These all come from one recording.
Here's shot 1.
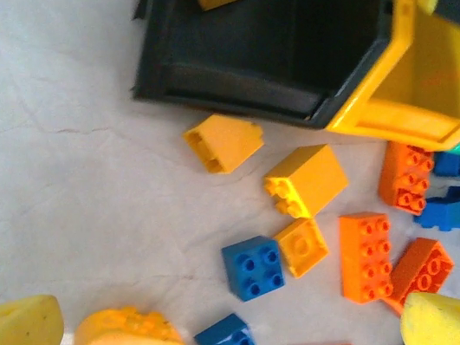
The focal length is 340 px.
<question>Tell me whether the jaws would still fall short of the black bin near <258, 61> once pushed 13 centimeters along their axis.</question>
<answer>Yes.</answer>
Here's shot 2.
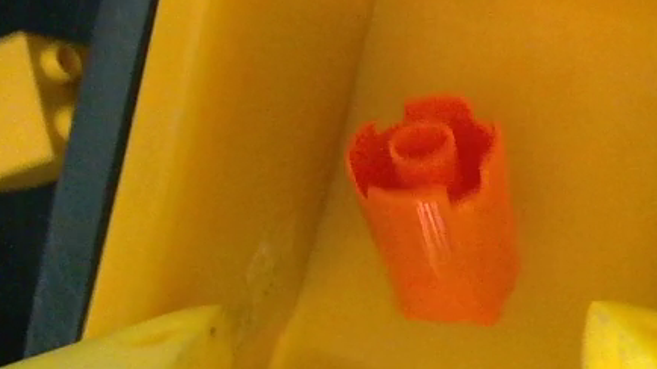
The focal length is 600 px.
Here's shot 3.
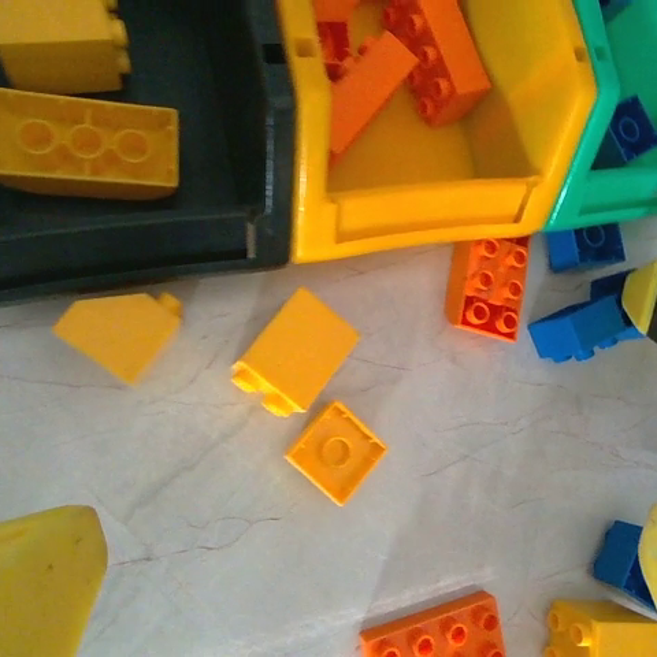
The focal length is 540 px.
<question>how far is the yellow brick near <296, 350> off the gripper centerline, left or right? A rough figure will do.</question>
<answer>Left by 3 centimeters.</answer>
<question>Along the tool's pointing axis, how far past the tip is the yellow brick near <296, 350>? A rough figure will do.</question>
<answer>11 centimeters.</answer>
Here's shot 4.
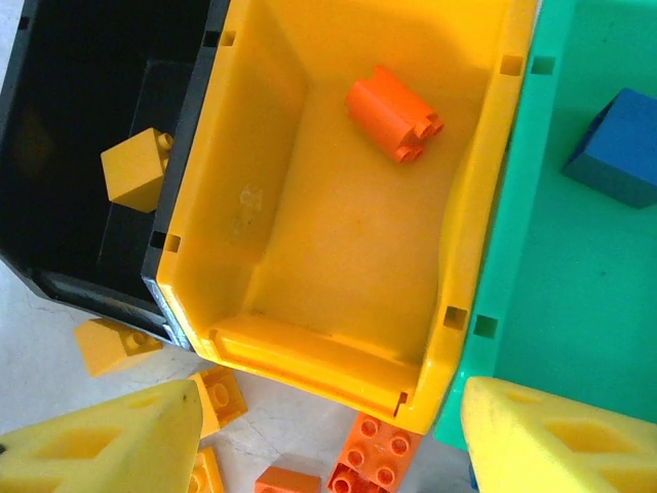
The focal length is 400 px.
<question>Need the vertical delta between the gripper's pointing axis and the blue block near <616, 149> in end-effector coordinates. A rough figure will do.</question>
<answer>Up by 4 centimeters.</answer>
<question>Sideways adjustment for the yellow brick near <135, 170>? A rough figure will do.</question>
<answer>Left by 11 centimeters.</answer>
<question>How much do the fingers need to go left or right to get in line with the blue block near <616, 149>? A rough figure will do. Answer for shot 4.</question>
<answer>Right by 12 centimeters.</answer>
